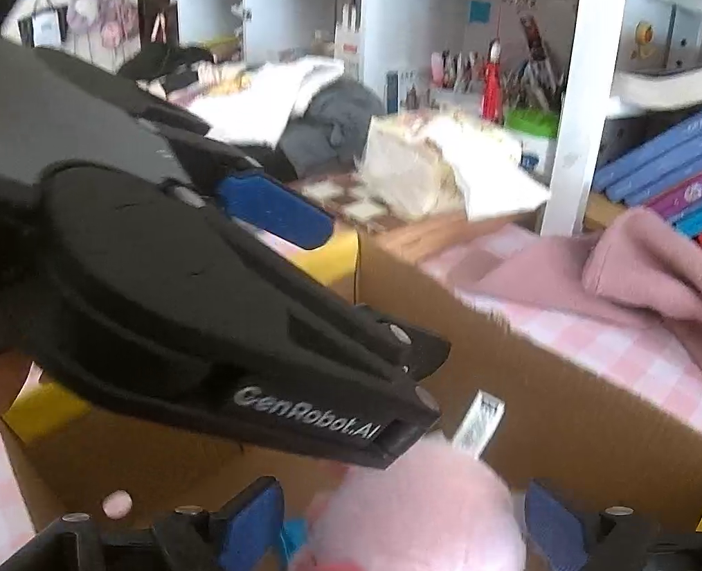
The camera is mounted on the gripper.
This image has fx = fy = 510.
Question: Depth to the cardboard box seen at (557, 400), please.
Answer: 21.5 cm.

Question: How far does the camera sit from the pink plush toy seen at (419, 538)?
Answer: 10.1 cm.

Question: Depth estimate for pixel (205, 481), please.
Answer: 28.1 cm.

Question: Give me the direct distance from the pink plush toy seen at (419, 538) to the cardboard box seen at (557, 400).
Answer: 13.9 cm.

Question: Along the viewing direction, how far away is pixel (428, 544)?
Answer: 10.0 cm.

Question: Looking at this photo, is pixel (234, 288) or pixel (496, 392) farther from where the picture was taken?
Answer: Pixel (496, 392).

